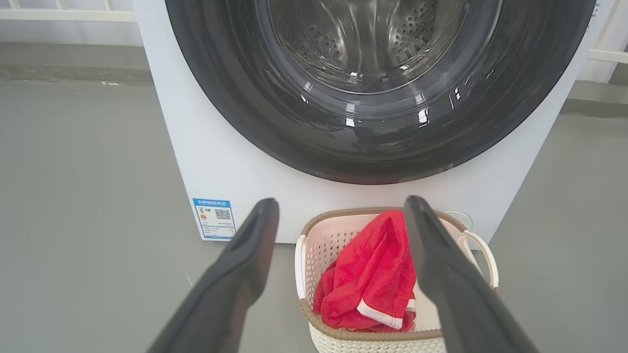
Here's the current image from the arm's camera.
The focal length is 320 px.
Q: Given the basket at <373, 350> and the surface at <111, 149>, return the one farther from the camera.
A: Farther: the surface at <111, 149>
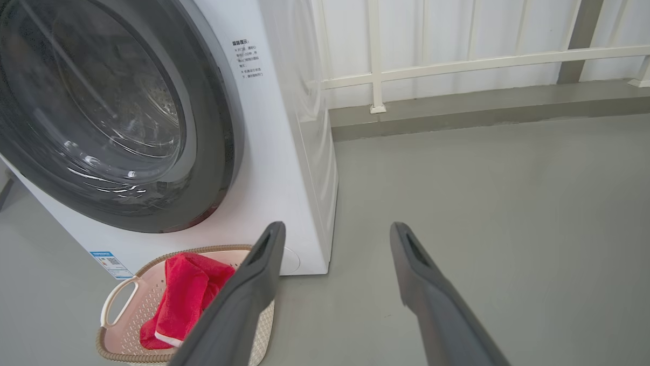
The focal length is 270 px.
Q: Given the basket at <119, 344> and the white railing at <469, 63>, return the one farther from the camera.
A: Farther: the white railing
